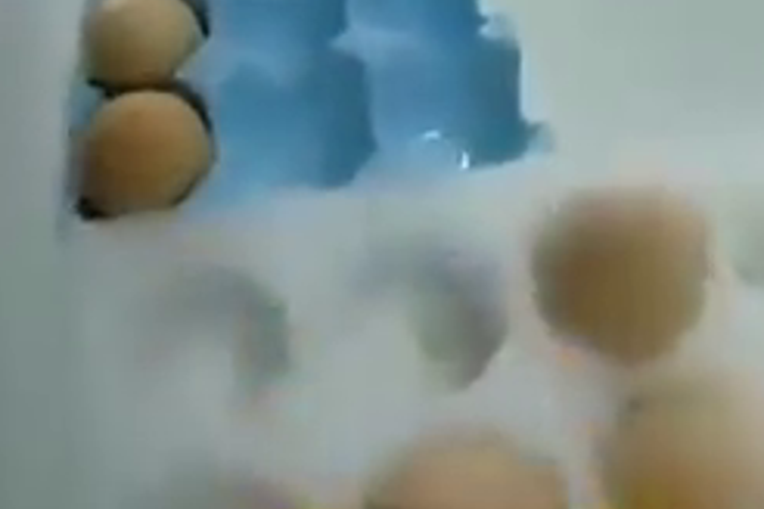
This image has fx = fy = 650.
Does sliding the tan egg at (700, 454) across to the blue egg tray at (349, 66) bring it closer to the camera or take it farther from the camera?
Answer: Farther.
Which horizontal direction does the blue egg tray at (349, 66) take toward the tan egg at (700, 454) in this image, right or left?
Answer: Right.
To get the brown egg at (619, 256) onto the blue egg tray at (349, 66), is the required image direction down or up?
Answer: Up.
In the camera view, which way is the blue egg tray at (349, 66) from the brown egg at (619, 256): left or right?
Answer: Left.
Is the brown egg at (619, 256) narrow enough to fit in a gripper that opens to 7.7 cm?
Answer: Yes.
